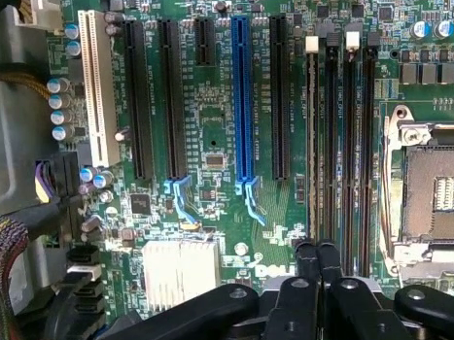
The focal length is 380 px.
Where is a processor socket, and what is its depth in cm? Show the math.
Pixel: (449, 195)
Opposite edges: (449, 272), (450, 121)
Size in the image = sqrt((450 - 449)^2 + (272 - 121)^2) = 151 px
Real size: about 8.7 cm
Distance from the camera = focal length * real size / size in the image = 380 * 8.7 / 151 = 21.9 cm
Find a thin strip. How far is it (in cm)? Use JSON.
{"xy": [313, 147], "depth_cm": 21.8}
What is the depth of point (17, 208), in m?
0.208
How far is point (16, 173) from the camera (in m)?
0.207
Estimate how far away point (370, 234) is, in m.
0.225
